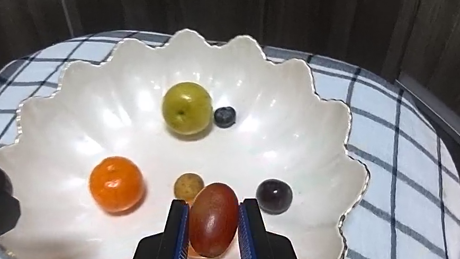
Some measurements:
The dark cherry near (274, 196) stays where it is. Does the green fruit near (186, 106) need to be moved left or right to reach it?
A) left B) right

B)

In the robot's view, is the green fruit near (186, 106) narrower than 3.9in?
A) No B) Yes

B)

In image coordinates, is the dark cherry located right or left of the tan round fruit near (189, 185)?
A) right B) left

A)

